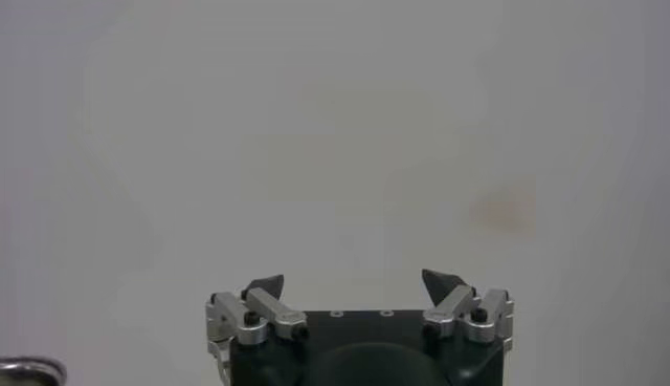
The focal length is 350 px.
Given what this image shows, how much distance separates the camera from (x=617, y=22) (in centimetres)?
45.1

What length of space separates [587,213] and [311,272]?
0.393 m

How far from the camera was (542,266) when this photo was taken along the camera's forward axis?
47.4cm

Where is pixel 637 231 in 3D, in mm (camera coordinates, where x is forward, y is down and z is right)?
(458, 42, 402)

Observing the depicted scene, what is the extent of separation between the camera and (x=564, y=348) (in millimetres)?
474

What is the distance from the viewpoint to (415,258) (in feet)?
1.625

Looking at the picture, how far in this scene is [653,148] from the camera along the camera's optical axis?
0.452 meters

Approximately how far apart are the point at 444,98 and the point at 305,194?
0.787 ft

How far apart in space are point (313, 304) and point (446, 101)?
1.145 ft

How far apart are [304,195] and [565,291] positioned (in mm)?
389

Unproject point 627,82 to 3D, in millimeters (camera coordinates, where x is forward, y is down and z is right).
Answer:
(452, -155, 384)

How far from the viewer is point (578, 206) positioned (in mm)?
466

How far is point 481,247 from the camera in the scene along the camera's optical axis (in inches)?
19.04

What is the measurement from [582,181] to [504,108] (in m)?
0.145

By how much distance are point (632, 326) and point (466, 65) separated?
16.54 inches

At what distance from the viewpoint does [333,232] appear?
508 millimetres

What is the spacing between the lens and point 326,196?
1.662 feet

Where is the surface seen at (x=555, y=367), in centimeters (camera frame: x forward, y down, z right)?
(47.7, 23.4, 30.4)
